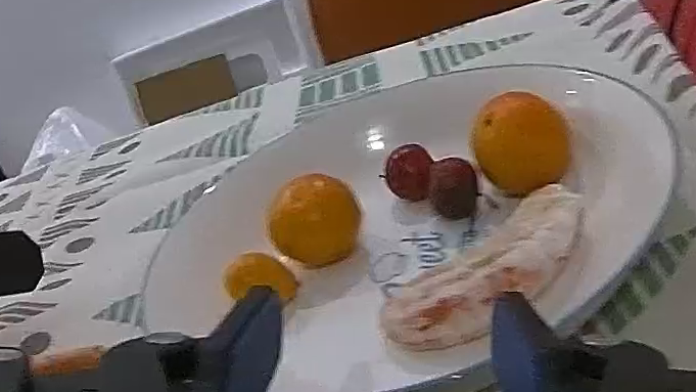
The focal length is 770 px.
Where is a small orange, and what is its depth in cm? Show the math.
Position in the image: (522, 136)
Edges: (476, 158), (567, 123)
Size in the image = √((567 - 476)² + (158 - 123)²) = 97 px
Real size ≈ 3.9 cm
Depth = focal length × real size / size in the image = 770 × 3.9 / 97 = 31.0 cm
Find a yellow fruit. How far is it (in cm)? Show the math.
Position in the image: (312, 220)
Edges: (295, 260), (336, 178)
Size in the image = √((336 - 295)² + (260 - 178)²) = 92 px
Real size ≈ 3.7 cm
Depth = focal length × real size / size in the image = 770 × 3.7 / 92 = 31.0 cm
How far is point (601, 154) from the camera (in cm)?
28.6
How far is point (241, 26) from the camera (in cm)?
176.0
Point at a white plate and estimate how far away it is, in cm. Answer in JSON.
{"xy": [340, 367], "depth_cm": 25.6}
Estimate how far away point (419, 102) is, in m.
0.36
